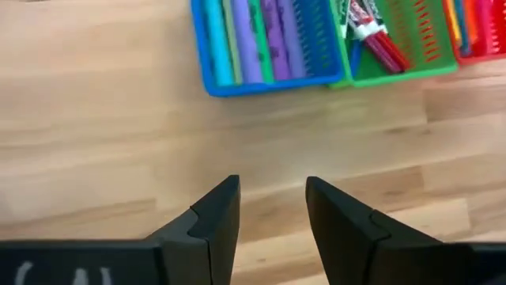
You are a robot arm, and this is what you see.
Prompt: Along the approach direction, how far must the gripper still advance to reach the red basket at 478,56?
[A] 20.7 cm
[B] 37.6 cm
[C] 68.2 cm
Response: A

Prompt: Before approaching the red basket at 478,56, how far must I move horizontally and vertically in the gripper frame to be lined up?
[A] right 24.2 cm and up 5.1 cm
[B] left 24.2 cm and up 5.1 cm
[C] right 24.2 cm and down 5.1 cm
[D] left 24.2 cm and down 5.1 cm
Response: A

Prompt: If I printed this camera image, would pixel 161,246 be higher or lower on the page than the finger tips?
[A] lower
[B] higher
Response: A

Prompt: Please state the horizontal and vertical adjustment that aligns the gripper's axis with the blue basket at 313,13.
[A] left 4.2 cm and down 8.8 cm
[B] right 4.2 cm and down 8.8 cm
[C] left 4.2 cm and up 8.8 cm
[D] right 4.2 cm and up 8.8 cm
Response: D

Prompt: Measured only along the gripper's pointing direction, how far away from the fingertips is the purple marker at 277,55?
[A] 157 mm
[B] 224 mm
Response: A

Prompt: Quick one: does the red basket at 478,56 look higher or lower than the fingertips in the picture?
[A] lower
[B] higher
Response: B

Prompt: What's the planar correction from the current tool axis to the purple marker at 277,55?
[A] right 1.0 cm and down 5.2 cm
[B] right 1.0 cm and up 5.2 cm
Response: B

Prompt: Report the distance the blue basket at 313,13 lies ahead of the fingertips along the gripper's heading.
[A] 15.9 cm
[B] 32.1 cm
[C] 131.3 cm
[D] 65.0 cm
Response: A

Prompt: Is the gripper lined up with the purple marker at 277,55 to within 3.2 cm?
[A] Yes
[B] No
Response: B

